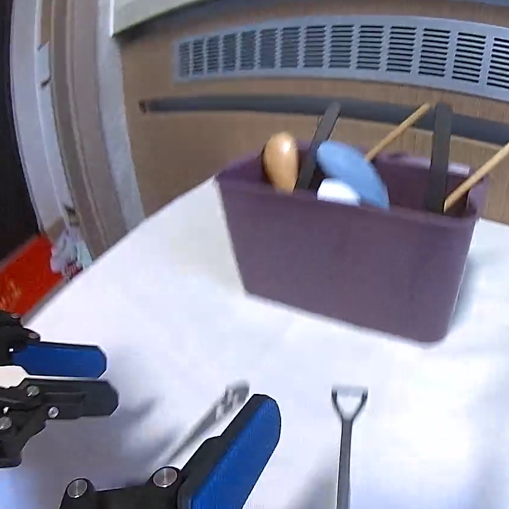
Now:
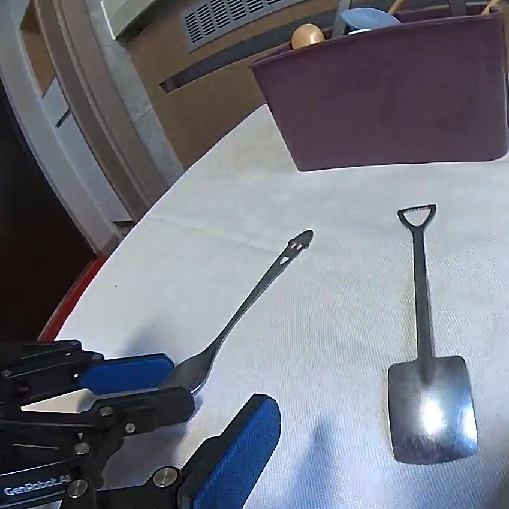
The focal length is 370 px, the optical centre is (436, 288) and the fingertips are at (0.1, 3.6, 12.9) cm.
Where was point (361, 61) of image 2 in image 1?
[323, 224]
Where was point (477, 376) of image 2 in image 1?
out of view
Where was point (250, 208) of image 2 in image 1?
[192, 323]
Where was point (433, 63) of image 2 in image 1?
[395, 252]
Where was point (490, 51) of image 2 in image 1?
[451, 256]
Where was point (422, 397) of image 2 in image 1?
out of view
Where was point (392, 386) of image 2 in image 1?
out of view
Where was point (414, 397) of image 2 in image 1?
out of view
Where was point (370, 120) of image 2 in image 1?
[321, 273]
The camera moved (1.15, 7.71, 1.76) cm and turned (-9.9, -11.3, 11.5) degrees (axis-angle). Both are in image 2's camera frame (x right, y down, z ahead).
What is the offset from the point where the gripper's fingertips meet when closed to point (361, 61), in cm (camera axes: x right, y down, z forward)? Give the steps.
Match in image 1: (323, 224)
Lens distortion: too large to triangulate
Depth ≈ 19.9 cm
Right of the camera ≈ -4.7 cm
Down from the camera ≈ -14.4 cm
From the fingertips = (right, down, depth) - fingertips = (-4.7, -14.4, 19.9) - (0.1, 3.6, 12.9) = (-4.8, -18.0, 7.0) cm
Between the fingers? no
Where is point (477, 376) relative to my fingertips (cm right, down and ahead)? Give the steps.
Match in image 1: out of view, so can't triangulate
Depth ≈ 14.2 cm
Right of the camera = (x - centre x) * depth / focal length = (477 - 436) * 14.2 / 370 = 1.6 cm
Down from the camera = (y - centre y) * depth / focal length = (376 - 288) * 14.2 / 370 = 3.4 cm
From the fingertips = (right, down, depth) - fingertips = (1.6, 3.4, 14.2) - (0.1, 3.6, 12.9) = (1.5, -0.2, 1.3) cm
Between the fingers? maybe
